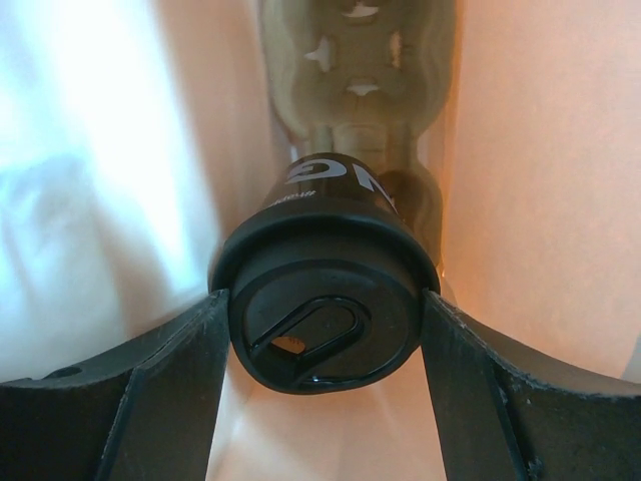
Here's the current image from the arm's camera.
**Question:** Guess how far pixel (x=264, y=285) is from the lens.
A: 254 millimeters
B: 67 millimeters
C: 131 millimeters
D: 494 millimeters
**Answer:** C: 131 millimeters

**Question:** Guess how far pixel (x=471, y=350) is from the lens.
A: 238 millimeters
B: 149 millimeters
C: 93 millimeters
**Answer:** C: 93 millimeters

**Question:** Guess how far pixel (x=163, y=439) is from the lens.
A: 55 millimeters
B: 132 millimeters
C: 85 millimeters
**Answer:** C: 85 millimeters

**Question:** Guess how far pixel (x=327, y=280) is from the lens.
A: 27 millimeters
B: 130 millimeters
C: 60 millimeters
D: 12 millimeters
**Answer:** B: 130 millimeters

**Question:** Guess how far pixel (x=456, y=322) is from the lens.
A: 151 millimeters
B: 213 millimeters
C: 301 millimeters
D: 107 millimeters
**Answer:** D: 107 millimeters

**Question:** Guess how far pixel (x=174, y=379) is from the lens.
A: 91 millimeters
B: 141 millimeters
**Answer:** A: 91 millimeters

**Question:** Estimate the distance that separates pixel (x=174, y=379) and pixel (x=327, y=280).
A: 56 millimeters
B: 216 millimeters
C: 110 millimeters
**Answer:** A: 56 millimeters

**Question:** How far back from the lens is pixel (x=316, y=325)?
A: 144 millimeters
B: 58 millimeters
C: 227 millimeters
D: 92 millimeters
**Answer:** A: 144 millimeters

